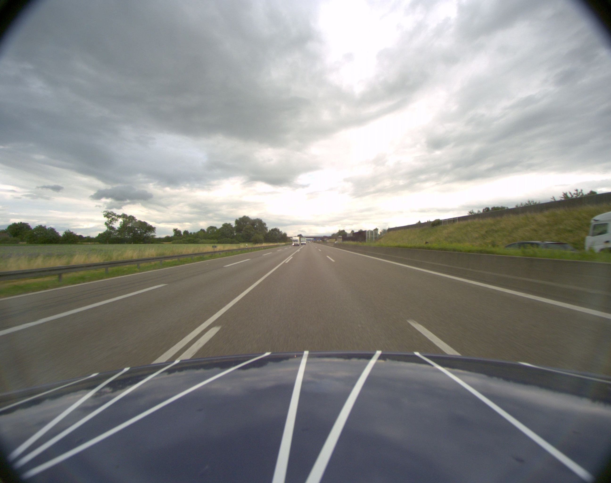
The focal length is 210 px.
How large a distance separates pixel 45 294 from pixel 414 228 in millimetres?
84720

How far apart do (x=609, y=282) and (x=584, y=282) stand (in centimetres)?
36

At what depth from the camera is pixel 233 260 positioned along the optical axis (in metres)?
20.2

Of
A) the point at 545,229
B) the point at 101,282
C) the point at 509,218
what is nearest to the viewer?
the point at 101,282

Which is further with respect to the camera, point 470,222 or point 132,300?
point 470,222

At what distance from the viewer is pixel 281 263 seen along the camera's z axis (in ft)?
53.6

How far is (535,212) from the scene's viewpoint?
119 feet

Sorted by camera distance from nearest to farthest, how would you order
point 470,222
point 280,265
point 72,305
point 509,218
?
point 72,305
point 280,265
point 509,218
point 470,222

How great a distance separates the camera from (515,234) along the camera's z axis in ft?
109

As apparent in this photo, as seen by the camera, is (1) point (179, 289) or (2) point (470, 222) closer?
(1) point (179, 289)

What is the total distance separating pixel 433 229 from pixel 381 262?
56.1 meters

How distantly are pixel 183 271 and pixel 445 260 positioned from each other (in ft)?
46.3

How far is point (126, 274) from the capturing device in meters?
11.5

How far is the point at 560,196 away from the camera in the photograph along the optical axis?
3744 centimetres

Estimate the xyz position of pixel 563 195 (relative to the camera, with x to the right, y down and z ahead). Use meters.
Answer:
(44.51, -8.40, 37.26)

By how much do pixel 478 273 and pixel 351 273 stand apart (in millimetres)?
4837

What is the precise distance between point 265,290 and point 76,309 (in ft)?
16.5

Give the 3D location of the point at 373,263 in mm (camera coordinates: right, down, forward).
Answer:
(4624, 1339, 14981)

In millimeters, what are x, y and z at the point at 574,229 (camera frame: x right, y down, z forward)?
(33405, -1844, 26781)

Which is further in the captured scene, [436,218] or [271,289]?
[436,218]

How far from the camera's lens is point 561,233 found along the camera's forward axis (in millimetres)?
27414

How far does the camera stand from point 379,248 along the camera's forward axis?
19232 mm

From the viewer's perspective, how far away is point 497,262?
7107 mm
